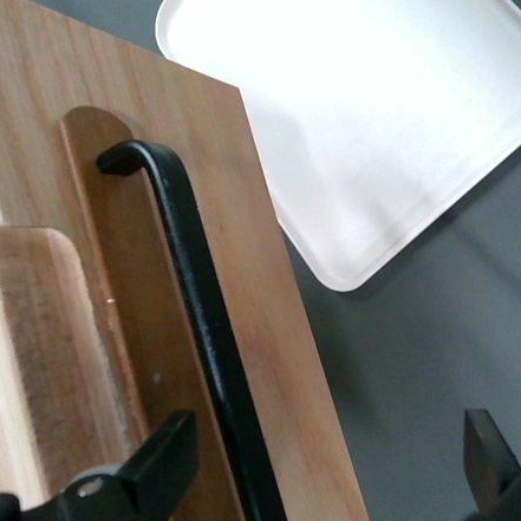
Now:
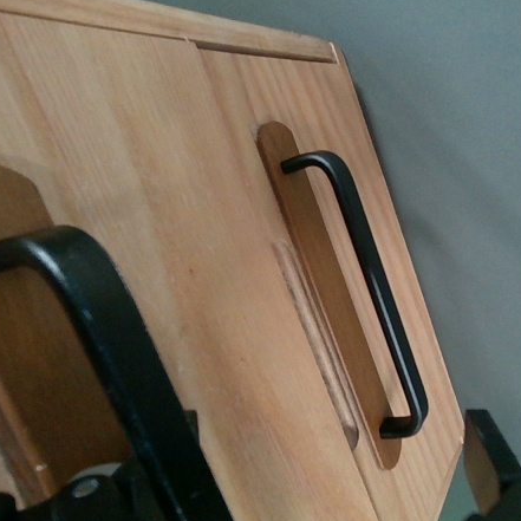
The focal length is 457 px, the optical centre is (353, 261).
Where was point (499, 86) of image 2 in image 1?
hidden
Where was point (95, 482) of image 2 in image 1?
on the gripper
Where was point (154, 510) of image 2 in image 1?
on the gripper
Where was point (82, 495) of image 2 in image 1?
on the gripper
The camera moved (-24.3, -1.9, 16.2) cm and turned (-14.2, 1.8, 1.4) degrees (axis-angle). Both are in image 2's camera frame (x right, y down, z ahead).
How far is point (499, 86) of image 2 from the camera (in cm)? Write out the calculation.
Match in image 1: hidden, so can't triangulate
Estimated depth: about 30.6 cm
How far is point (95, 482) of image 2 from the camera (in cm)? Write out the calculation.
Match in image 1: it moves with the camera, so can't triangulate
Estimated depth: about 9.7 cm
